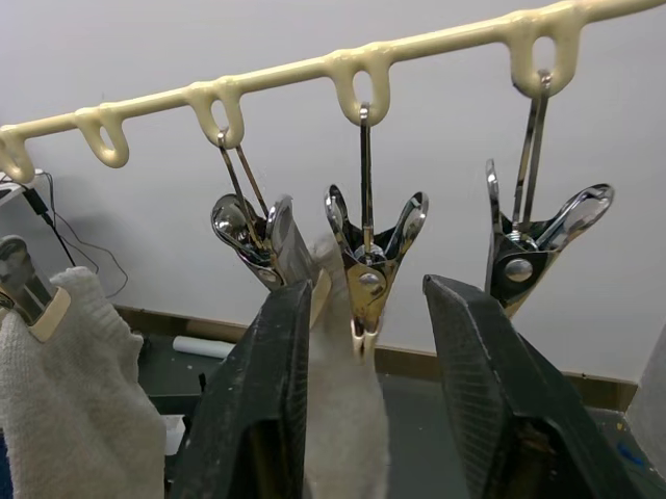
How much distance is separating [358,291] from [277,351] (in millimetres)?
111

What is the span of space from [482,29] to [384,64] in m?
0.033

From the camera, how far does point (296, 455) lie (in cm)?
6.7

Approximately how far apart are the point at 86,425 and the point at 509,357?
0.656ft

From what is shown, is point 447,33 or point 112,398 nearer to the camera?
point 447,33

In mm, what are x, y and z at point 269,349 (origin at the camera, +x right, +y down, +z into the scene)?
(-11, 18, 71)

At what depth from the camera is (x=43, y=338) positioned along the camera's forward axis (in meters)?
0.168

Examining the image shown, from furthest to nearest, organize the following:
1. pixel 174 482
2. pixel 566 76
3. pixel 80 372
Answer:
pixel 80 372, pixel 566 76, pixel 174 482

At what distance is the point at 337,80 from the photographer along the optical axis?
0.148 metres

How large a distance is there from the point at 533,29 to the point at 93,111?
0.502 ft

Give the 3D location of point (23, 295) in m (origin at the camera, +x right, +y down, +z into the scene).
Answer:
(-0.131, 0.021, 0.170)

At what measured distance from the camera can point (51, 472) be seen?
6.62 inches

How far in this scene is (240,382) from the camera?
65 mm

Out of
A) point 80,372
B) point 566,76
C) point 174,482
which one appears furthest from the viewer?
point 80,372

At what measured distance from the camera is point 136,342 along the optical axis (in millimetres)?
223

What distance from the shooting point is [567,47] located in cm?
12.4

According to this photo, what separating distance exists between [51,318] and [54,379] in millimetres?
27

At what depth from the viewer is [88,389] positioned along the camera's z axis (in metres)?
0.190

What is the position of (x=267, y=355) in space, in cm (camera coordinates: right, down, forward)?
(-1.1, 1.9, 7.0)

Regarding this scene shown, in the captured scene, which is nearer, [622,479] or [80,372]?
[622,479]

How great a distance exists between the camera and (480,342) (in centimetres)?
7.2

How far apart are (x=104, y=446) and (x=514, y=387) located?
0.688ft

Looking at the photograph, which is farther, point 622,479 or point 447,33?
point 447,33
